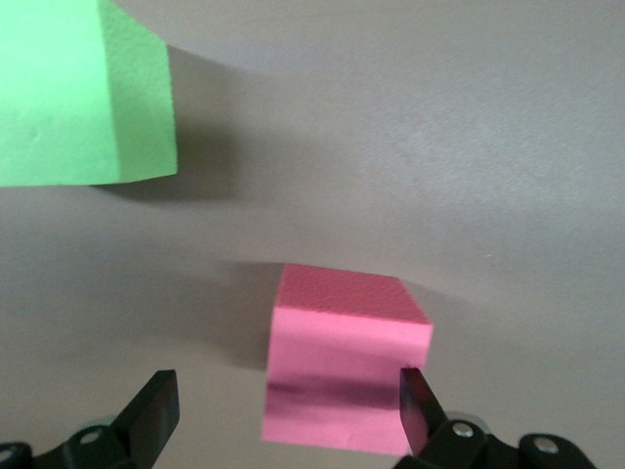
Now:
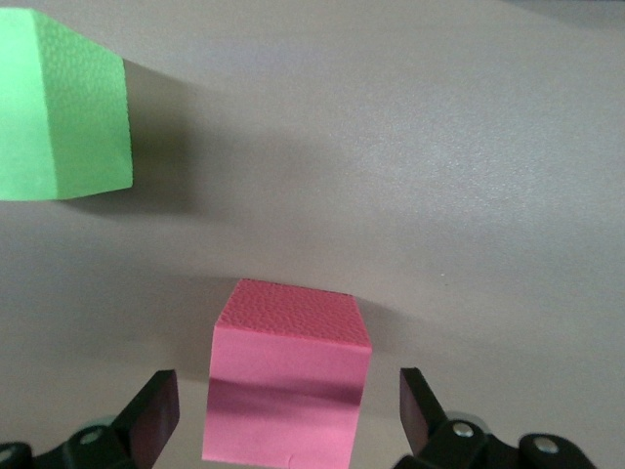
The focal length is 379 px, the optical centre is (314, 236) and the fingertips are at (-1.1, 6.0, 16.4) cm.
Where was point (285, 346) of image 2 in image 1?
[344, 325]
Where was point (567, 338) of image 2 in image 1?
[617, 318]
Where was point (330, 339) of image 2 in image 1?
[390, 317]
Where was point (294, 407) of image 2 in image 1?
[353, 387]
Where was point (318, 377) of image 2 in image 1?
[378, 355]
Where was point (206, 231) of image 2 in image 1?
[250, 216]
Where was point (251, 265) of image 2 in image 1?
[296, 250]
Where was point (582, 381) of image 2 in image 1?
out of view
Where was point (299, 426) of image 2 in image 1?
[358, 405]
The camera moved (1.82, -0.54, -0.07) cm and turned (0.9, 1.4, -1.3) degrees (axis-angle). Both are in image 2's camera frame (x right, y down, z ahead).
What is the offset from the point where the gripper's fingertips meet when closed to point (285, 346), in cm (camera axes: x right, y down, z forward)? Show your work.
Same point in image 1: (344, 325)
Lens distortion: small
With the camera's turn undone = (344, 325) rotated by (-0.9, -1.4, 1.3) degrees = (333, 332)
Shift in x = 333 − 285 = 48 px
Pixels from centre = 333 − 314 = 19 px
Depth = (focal length × move right − pixels from centre × move ahead) / shift = (379 × 1.82 − 19 × (-0.07)) / 48 = (689.78 − (-1.33)) / 48 = 691.11 / 48 = 14.4 cm
Right of the camera = (x − centre x) × depth / focal length = (285 − 314) × 14.4 / 379 = -1.1 cm
Down from the camera = (y − centre y) × depth / focal length = (346 − 236) × 14.4 / 379 = 4.2 cm
From the fingertips = (right, down, depth) − fingertips = (-1.1, 4.2, 14.4) − (-1.1, 6.0, 16.4) = (0.0, -1.8, -2.0) cm
Between the fingers? no
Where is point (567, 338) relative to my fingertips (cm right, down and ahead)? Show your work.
Same point in image 1: (617, 318)
Lens distortion: small
With the camera's turn undone = (617, 318) rotated by (-0.9, -1.4, 1.3) degrees = (601, 329)
Shift in x = 601 − 567 = 34 px
Pixels from centre = 601 − 314 = 287 px
Depth = (focal length × move right − pixels from centre × move ahead) / shift = (379 × 1.82 − 287 × (-0.07)) / 34 = (689.78 − (-20.09)) / 34 = 709.87 / 34 = 20.9 cm
Right of the camera ≈ 14.1 cm
Down from the camera ≈ 5.7 cm
From the fingertips = (right, down, depth) − fingertips = (14.1, 5.7, 20.9) − (-1.1, 6.0, 16.4) = (15.2, -0.3, 4.5) cm
Between the fingers? no
